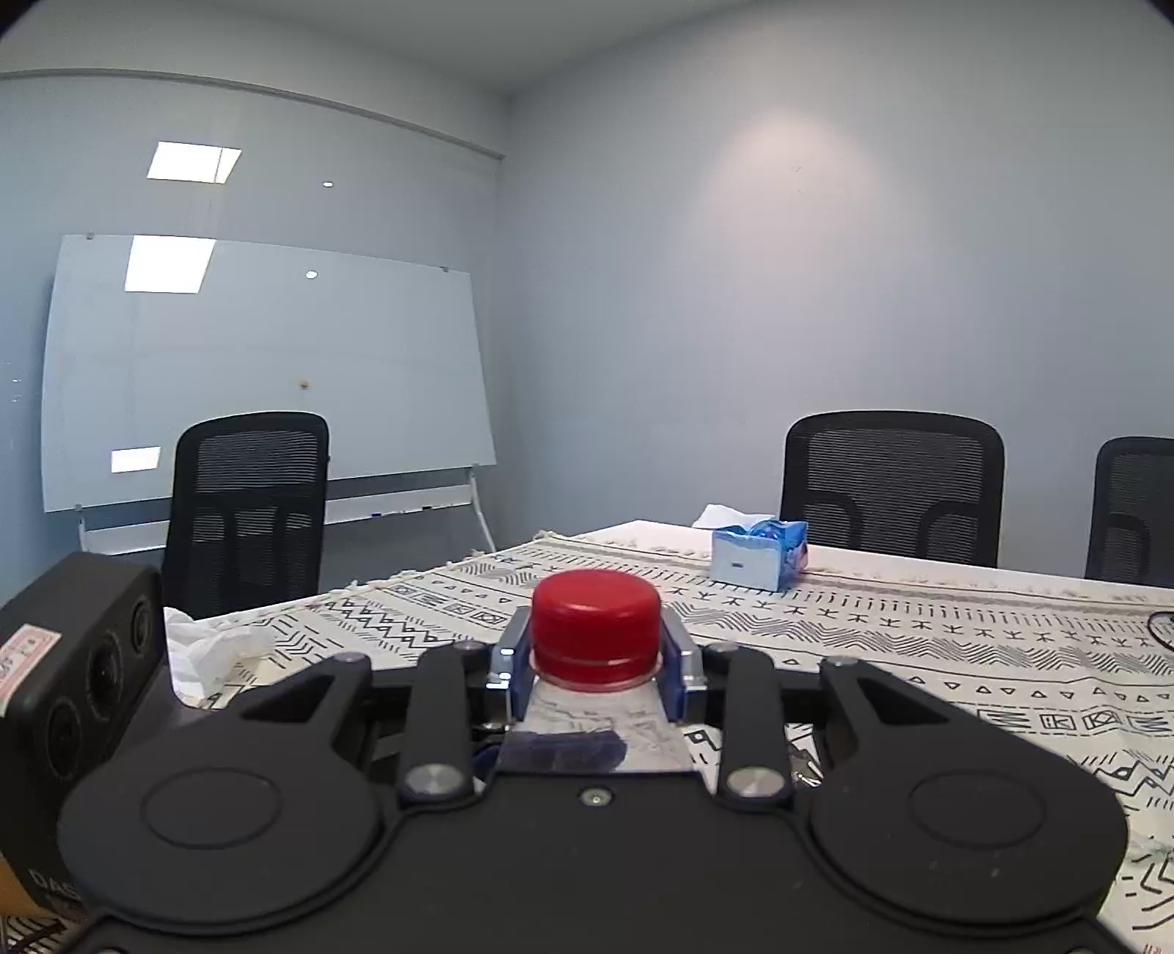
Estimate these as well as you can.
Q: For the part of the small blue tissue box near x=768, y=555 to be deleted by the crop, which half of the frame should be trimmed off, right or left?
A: Right.
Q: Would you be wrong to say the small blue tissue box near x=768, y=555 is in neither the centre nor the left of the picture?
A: No.
